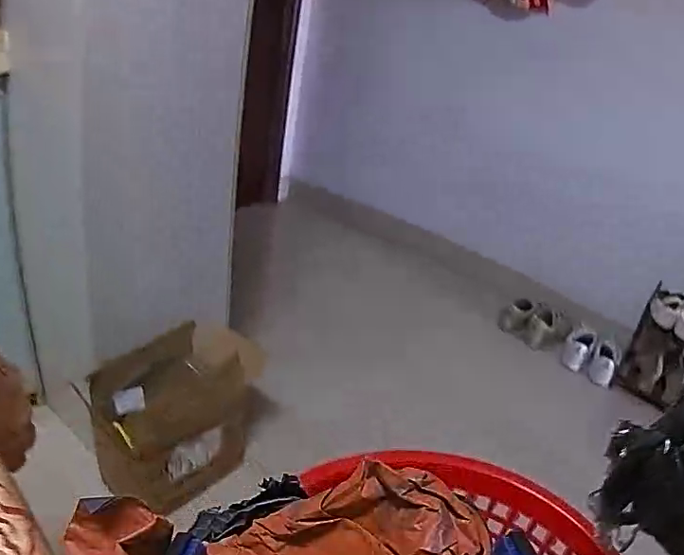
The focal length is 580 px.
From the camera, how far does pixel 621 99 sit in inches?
61.84

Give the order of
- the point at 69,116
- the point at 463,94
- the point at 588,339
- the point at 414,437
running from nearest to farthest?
1. the point at 69,116
2. the point at 414,437
3. the point at 588,339
4. the point at 463,94

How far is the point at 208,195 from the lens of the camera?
40.09 inches

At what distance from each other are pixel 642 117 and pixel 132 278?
57.53 inches

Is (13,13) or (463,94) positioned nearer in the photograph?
(13,13)

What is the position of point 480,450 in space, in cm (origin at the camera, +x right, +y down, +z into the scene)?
(32.3, 39.2, 128.0)

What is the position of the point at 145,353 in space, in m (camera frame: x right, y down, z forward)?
(-0.361, 0.130, 1.024)

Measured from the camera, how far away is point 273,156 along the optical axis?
2397 mm

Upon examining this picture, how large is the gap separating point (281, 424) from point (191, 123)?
0.69m

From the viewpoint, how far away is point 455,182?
2.03 metres

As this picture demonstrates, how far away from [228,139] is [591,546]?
2.953 ft

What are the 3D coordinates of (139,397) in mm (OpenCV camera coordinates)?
(-367, 206, 995)

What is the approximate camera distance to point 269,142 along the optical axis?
2347mm

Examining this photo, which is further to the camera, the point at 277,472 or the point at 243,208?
the point at 243,208

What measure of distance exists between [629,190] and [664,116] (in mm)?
268

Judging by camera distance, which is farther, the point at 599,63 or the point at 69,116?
the point at 599,63

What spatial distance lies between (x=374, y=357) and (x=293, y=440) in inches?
15.61

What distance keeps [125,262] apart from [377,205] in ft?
4.75

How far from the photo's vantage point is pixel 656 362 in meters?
1.49

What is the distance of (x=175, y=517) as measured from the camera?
0.99 metres

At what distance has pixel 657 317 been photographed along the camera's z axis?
1.46m

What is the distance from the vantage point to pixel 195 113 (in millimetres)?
918

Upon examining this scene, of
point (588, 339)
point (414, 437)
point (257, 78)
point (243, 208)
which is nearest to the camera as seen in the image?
point (414, 437)
